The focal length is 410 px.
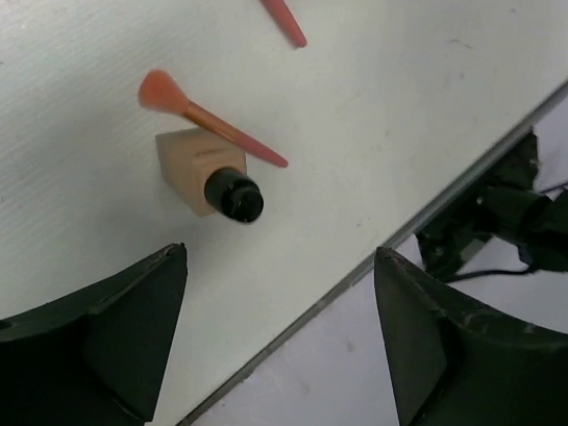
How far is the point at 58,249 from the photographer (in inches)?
9.87

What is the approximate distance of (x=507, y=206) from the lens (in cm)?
42.7

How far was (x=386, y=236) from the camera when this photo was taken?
40.9 centimetres

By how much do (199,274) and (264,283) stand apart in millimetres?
62

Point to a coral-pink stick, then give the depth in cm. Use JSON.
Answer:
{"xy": [210, 121], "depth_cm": 26.4}

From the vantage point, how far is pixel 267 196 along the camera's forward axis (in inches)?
12.40

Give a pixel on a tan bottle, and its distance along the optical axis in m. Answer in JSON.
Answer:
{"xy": [199, 163], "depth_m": 0.210}

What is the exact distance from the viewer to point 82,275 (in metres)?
0.26

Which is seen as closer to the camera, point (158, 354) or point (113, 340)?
point (113, 340)

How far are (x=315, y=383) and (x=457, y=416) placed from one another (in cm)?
38.6

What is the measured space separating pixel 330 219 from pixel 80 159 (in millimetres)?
203

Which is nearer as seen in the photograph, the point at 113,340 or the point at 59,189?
the point at 113,340

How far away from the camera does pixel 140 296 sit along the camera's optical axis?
4.23 inches

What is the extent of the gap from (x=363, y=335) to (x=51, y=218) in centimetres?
32.8

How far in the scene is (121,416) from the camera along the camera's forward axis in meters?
0.10

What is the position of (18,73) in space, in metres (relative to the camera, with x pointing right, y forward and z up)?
(-0.135, 0.208, 0.071)

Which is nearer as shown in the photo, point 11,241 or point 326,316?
point 11,241

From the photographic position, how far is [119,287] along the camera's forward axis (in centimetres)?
10.1

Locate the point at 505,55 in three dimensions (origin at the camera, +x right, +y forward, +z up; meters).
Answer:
(0.224, 0.402, 0.159)
